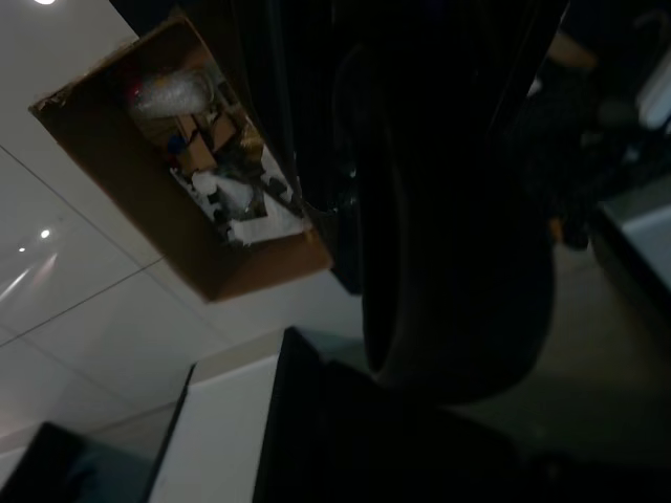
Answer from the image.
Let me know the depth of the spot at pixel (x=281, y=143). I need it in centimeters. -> 7.0 cm from the camera.
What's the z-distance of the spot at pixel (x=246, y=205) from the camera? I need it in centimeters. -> Somewhere near 55.3 cm.
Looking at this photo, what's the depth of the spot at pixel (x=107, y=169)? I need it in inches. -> Its depth is about 18.2 in.
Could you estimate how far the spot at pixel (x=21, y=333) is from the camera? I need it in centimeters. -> That's 80.2 cm.
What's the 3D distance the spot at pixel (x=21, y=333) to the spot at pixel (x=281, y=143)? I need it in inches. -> Somewhere around 37.9 in.
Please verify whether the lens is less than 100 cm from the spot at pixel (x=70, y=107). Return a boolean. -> True
